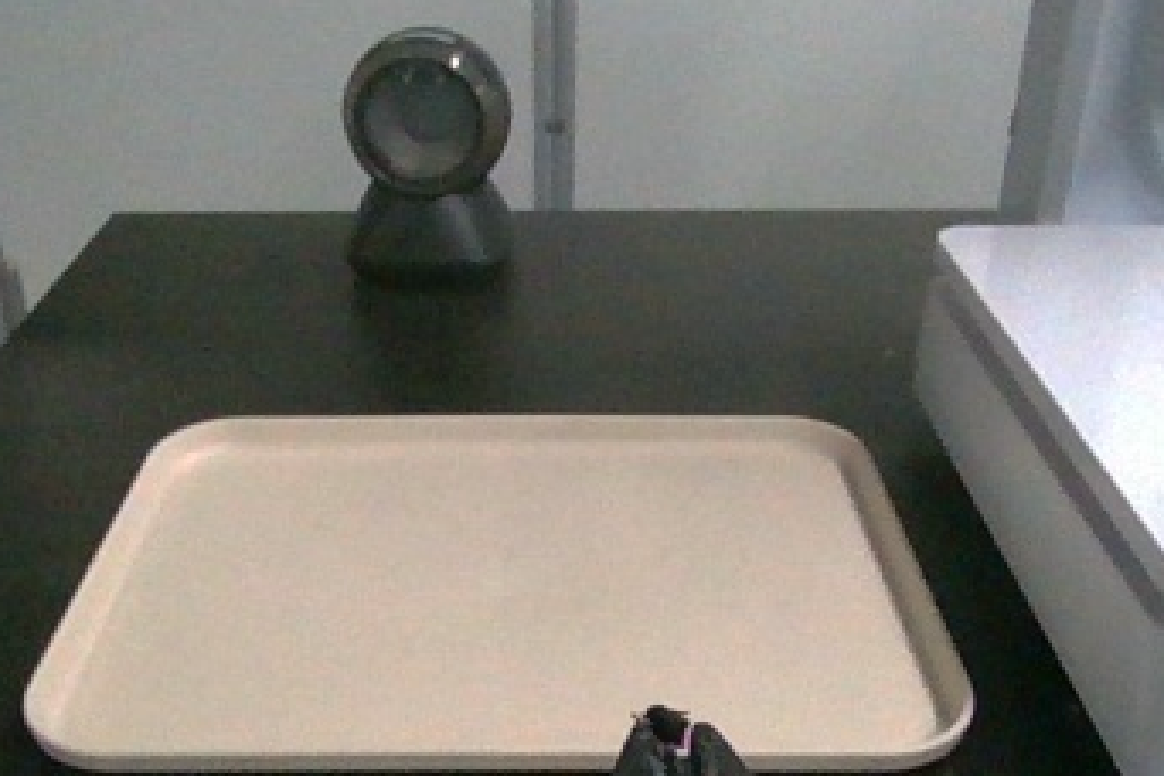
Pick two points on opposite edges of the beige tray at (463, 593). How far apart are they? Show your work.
Real size ~ 30.8 cm
Opposite edges: (76, 593), (927, 593)
Apparent size = 927 - 76 = 851 px
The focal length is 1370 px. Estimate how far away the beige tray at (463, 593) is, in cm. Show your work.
Distance = focal length * real size / apparent size = 1370 * 30.8 / 851 = 49.6 cm
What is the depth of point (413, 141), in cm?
76.0
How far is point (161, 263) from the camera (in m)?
0.804
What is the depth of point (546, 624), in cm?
49.4
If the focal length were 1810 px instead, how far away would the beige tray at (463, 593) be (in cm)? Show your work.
Distance = focal length * real size / apparent size = 1810 * 30.8 / 851 = 65.5 cm
